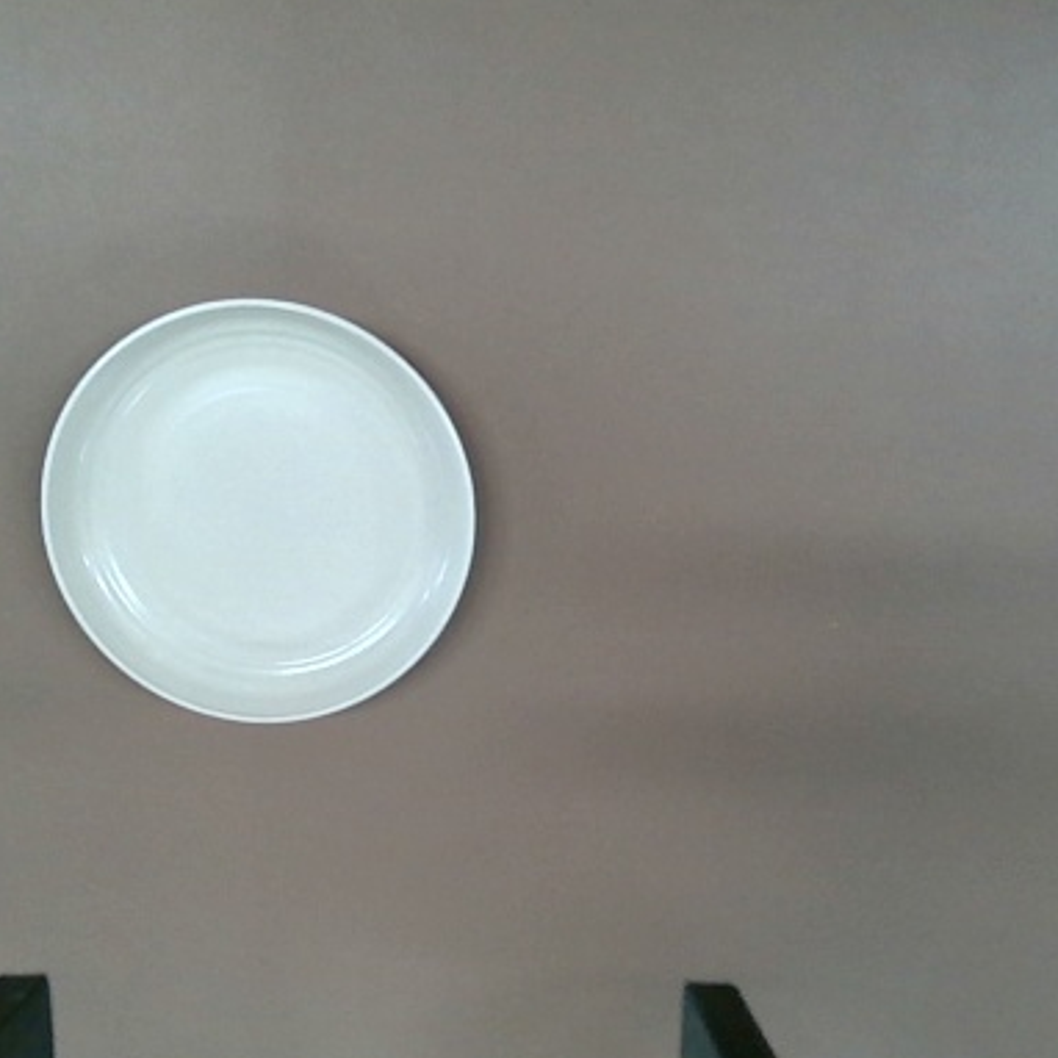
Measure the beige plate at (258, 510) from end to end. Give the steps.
Actual size ≈ 20.0 cm
Opposite edges: (42, 512), (477, 512)
Apparent size = 477 - 42 = 435 px
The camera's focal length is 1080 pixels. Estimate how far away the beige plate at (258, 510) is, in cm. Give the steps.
Distance = focal length * actual size / apparent size = 1080 * 20.0 / 435 = 49.7 cm
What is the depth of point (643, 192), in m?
0.477
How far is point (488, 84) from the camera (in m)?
0.464
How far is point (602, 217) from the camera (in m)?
0.480
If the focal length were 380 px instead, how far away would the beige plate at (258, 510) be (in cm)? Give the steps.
Distance = focal length * actual size / apparent size = 380 * 20.0 / 435 = 17.5 cm
